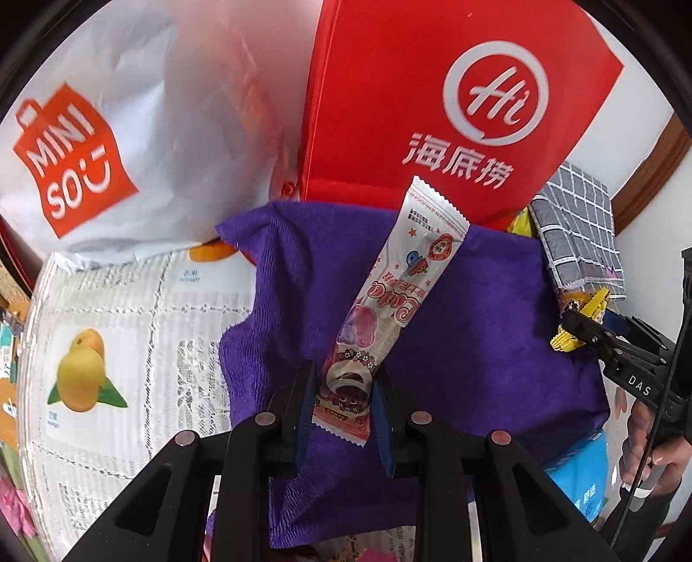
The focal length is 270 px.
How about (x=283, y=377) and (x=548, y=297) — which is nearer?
(x=283, y=377)

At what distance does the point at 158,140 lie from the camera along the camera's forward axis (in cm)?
8.9

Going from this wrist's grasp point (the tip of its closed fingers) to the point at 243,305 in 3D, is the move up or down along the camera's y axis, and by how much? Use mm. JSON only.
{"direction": "up", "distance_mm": 31}

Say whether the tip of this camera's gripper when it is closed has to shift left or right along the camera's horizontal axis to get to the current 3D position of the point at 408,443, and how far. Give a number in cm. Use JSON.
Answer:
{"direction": "right", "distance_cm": 2.0}

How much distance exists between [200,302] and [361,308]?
12.2cm

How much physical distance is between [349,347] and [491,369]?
14.6cm

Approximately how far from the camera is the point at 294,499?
10.2 cm

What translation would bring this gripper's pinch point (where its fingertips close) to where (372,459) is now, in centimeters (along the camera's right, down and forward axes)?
(1.9, 6.0, 0.7)

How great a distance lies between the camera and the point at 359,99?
121 millimetres

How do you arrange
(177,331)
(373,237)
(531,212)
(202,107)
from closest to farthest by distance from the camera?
1. (202,107)
2. (177,331)
3. (373,237)
4. (531,212)

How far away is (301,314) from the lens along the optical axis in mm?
173

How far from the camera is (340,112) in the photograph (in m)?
0.129

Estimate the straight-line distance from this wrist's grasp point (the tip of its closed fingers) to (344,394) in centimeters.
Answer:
2.0

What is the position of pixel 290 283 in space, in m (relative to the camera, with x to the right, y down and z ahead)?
(-0.033, -0.011, 0.170)

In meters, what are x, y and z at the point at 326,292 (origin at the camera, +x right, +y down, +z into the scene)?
(-0.010, -0.005, 0.188)

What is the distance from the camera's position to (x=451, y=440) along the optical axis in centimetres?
6.3

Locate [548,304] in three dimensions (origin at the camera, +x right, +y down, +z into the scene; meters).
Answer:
(0.235, 0.004, 0.235)

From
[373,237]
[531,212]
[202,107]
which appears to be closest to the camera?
[202,107]

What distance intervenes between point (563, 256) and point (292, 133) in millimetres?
311

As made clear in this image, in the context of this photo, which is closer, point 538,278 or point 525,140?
point 525,140

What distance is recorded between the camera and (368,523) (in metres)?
0.097

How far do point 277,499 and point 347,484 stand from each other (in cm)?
4.3

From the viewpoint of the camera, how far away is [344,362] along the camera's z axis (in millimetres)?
109

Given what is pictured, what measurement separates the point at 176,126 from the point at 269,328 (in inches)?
4.62

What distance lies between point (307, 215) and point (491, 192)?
0.520 feet

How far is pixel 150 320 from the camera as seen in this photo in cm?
15.3

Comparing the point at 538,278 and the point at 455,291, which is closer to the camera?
the point at 455,291
